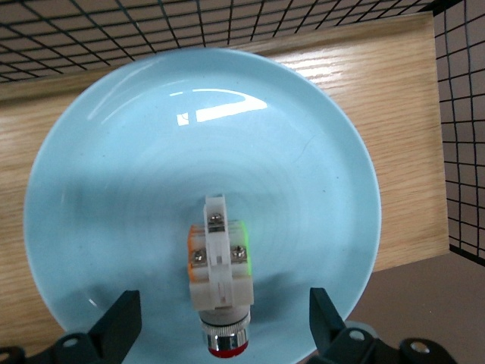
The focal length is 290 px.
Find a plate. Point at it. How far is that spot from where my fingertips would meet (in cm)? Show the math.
Where the fingertips would meet: at (226, 296), depth ≈ 16.4 cm
Plate: at (114, 175), depth ≈ 16.2 cm
Ahead = object depth - fingertip depth = 16.2 - 16.4 = -0.2 cm
Right of the fingertips ≈ -6.2 cm
Down from the fingertips ≈ -6.8 cm
Distance = √(ahead² + right² + down²) = √((-0.2)² + (-6.2)² + (-6.8)²) = 9.2 cm
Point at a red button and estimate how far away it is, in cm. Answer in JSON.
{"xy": [219, 274], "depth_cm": 13.6}
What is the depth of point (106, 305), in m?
0.168
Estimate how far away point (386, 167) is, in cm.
18.4
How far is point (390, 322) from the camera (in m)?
0.388
